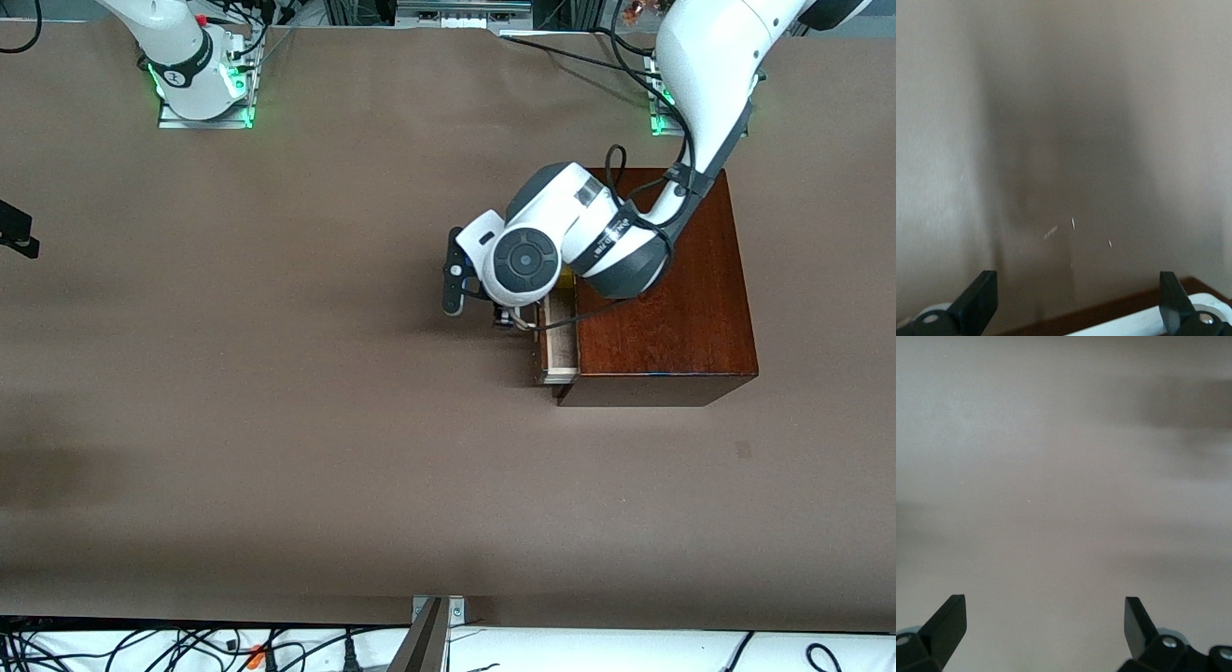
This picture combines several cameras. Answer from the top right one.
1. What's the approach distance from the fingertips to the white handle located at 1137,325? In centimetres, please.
~2.0cm
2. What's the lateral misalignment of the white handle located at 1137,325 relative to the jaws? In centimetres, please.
3.8cm to the right
